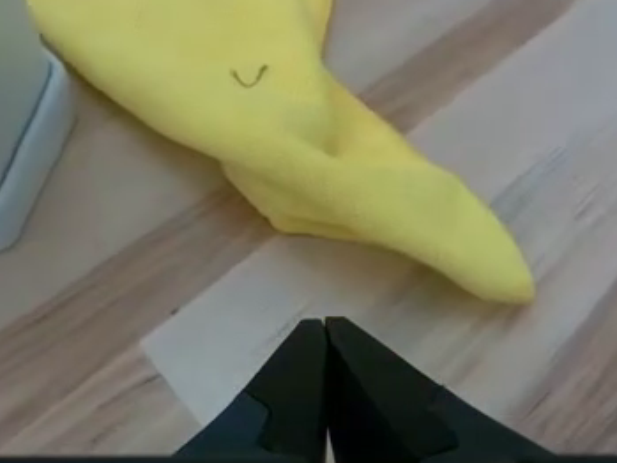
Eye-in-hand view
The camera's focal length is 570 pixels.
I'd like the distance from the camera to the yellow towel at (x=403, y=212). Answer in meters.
0.19

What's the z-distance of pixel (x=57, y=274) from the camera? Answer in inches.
8

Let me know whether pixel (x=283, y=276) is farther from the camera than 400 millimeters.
No

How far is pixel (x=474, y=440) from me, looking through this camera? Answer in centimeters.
6

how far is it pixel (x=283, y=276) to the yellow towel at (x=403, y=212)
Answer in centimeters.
5

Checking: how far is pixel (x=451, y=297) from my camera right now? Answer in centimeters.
21

